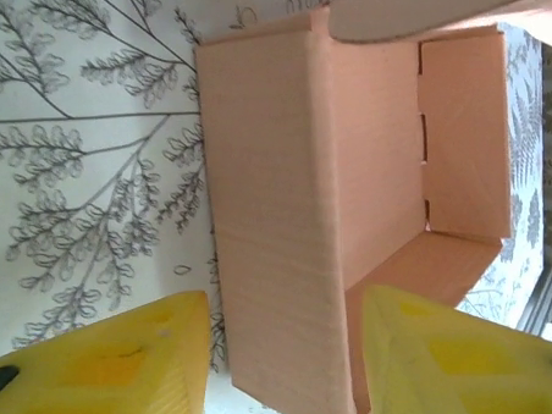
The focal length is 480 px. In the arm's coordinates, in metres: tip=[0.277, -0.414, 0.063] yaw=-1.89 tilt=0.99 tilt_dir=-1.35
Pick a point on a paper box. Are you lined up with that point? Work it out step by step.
Paper box: at (355, 111)
Where the gripper would land if lowered straight down: (149, 274)
Offset right in the picture ≈ 0.096 m
Offset up in the picture ≈ 0.043 m
Picture right, in the arm's axes = (cos(yaw), sin(yaw)) = (cos(-1.89), sin(-1.89)) = (-0.314, -0.949)
Picture up, in the arm's axes = (-sin(yaw), cos(yaw)) = (0.949, -0.314)
Move = offset right × picture right + offset up × picture up = 0.096 × (-0.314, -0.949) + 0.043 × (0.949, -0.314) = (0.011, -0.105) m
Goal = tip + move = (0.277, -0.414) + (0.011, -0.105) = (0.288, -0.519) m
Length of the move = √(0.011² + (-0.105)²) = 0.106 m
Lined up (within 0.02 m)? 0.106 ≥ 0.02, so no
